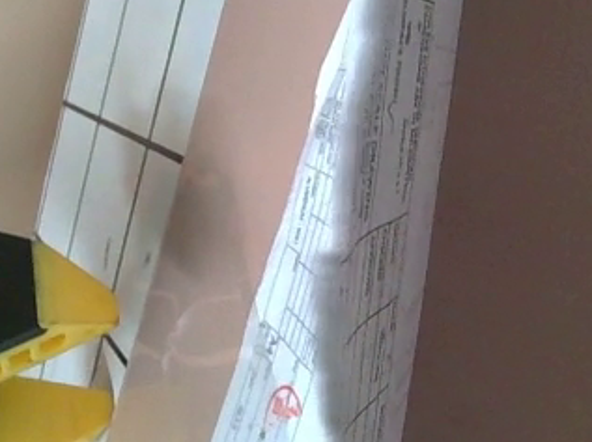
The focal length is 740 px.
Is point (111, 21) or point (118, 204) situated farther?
point (111, 21)

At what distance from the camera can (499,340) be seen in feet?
0.507

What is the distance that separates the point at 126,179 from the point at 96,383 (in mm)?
107

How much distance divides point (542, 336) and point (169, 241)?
0.683 feet

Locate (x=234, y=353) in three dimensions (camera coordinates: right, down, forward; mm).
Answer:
(-21, 46, 256)

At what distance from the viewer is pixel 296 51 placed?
0.834 ft

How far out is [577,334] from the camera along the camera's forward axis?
138mm

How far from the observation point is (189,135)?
0.329m

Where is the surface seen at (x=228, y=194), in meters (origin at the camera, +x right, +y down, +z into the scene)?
(-0.025, -0.010, 0.280)

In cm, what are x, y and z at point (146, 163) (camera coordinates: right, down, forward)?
(-7.4, -2.8, 36.8)

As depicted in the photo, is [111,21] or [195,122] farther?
[111,21]

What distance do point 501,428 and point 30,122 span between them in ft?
1.685

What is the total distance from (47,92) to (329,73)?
1.342ft

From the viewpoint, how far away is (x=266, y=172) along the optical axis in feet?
0.846

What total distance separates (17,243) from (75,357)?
178 millimetres

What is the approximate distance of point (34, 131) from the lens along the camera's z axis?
585mm

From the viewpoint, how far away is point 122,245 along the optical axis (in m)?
0.381

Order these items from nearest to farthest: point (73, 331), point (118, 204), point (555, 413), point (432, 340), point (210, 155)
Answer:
point (555, 413), point (432, 340), point (73, 331), point (210, 155), point (118, 204)

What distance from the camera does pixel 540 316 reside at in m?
0.147

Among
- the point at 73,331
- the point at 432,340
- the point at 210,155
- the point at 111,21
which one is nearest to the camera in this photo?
the point at 432,340

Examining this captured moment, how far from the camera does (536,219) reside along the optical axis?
0.498 feet

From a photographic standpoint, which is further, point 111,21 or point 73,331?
point 111,21

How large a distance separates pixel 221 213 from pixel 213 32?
0.088 m
